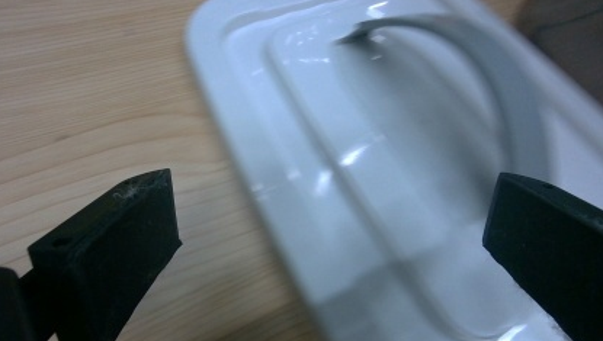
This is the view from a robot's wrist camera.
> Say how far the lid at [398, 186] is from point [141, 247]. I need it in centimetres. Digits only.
10.8
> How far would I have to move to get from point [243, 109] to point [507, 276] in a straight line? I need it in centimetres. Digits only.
13.6
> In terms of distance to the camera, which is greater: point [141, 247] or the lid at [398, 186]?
lid at [398, 186]
